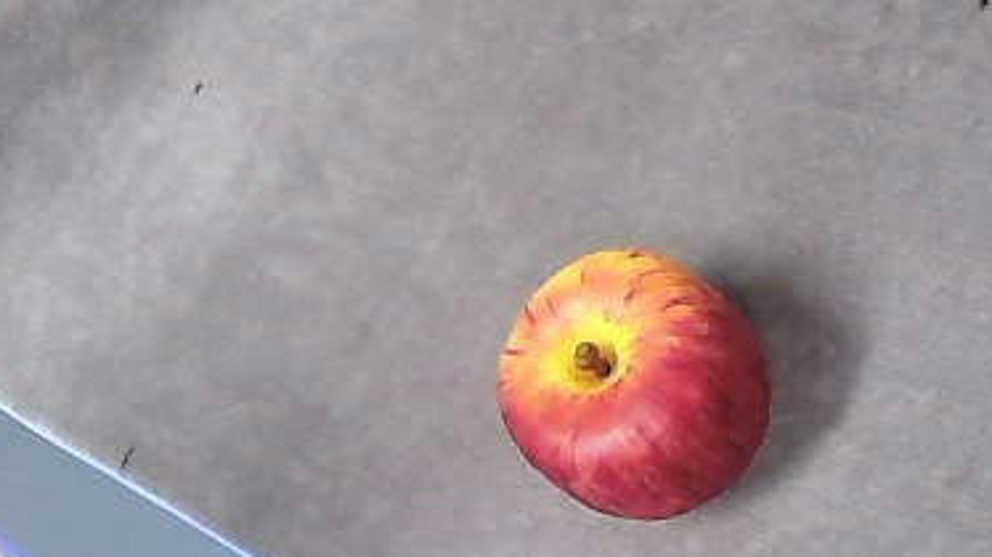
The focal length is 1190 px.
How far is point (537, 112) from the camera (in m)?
0.42
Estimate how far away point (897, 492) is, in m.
0.33
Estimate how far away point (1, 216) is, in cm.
52.6
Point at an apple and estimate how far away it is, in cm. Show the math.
Position in the image: (635, 383)
Endpoints: (523, 311), (751, 462)
Size in the image = sqrt((751 - 523)^2 + (462 - 311)^2) = 273 px
True size: about 7.3 cm
Distance from the camera = focal length * true size / size in the image = 1190 * 7.3 / 273 = 31.8 cm
